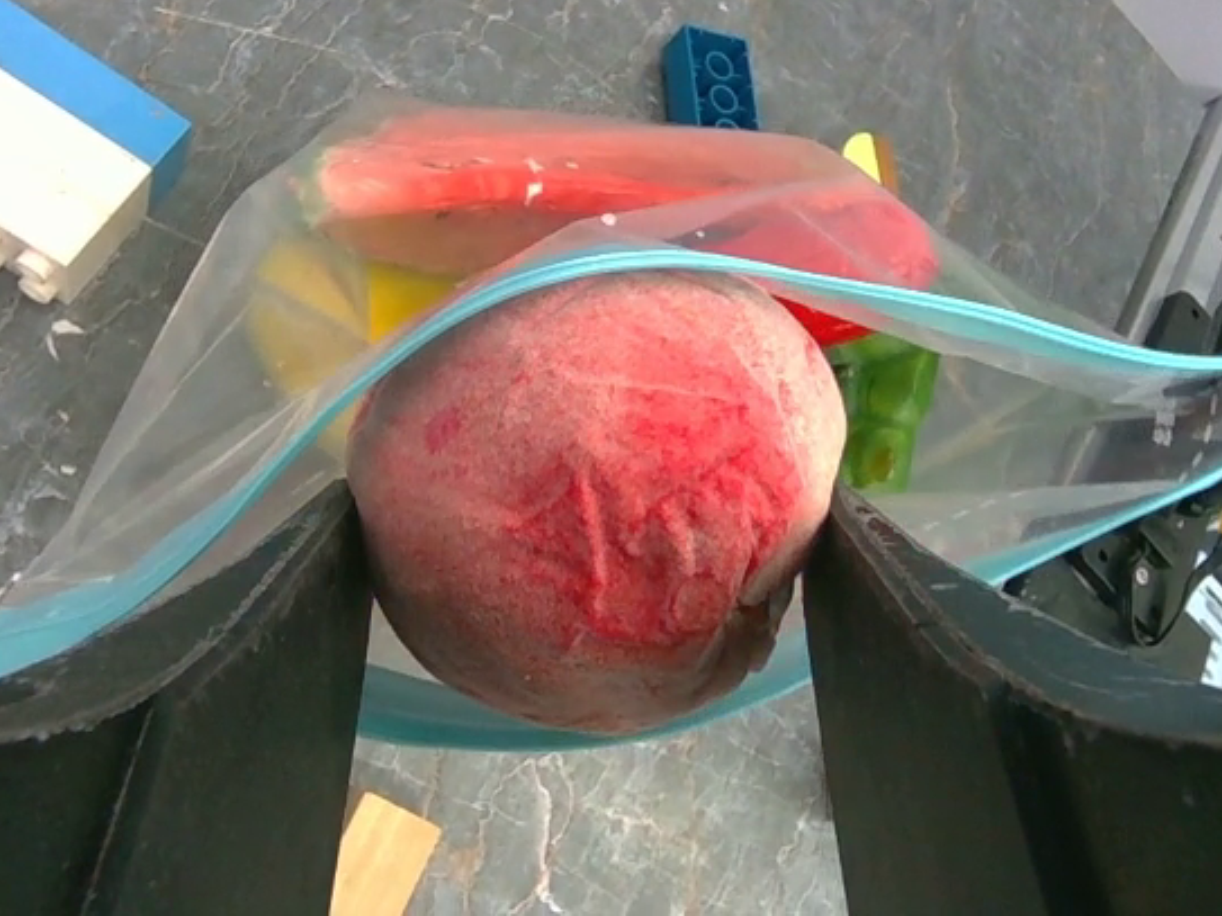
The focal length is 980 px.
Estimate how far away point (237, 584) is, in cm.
10.0
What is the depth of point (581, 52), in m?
0.403
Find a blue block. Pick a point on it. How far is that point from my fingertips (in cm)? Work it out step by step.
Where the fingertips would meet: at (590, 500), depth ~ 14.9 cm
Blue block: at (703, 59), depth ~ 40.9 cm
Forward = object depth - fingertip depth = 40.9 - 14.9 = 26.0 cm
Right of the fingertips ~ 4.4 cm
Down from the fingertips ~ -15.3 cm
Total distance = sqrt(forward**2 + right**2 + down**2) = sqrt(26.0**2 + 4.4**2 + (-15.3)**2) = 30.5 cm
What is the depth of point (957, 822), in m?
0.081
